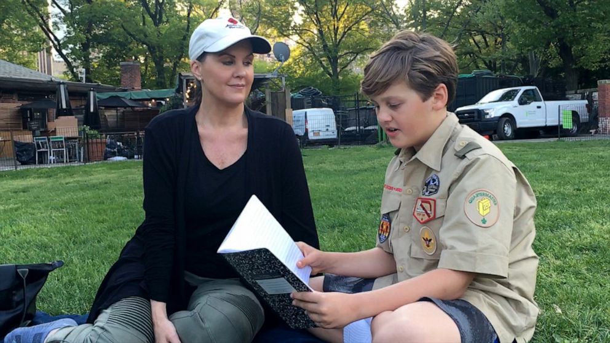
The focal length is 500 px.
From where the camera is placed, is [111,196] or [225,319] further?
[111,196]

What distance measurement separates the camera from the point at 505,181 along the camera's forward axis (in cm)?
165

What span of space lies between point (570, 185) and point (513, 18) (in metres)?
17.2

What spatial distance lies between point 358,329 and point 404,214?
0.49 metres

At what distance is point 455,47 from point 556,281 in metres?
1.75

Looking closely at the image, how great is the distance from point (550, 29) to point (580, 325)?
20.9m

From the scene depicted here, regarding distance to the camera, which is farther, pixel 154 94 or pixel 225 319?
pixel 154 94

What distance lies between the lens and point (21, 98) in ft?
69.1

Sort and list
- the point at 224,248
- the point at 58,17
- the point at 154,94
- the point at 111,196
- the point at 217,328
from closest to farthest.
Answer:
1. the point at 224,248
2. the point at 217,328
3. the point at 111,196
4. the point at 154,94
5. the point at 58,17

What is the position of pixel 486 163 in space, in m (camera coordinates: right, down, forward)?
(0.59, -0.03, 1.65)

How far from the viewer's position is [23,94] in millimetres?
21078

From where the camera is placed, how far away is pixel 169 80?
105ft

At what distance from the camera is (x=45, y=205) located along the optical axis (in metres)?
7.35

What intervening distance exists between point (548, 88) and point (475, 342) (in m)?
24.9

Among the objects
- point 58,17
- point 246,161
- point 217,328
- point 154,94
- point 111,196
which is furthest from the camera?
point 58,17

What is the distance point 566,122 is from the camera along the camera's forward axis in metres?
17.5

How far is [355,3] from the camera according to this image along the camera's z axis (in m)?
30.8

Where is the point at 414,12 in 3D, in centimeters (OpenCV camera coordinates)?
(638, -930, 2950)

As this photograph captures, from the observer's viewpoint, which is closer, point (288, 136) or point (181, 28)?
point (288, 136)

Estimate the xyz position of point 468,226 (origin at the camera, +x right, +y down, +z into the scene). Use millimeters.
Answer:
(523, 176, 1609)

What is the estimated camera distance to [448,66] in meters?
1.87

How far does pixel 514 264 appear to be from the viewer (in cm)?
174

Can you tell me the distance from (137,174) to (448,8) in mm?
23609
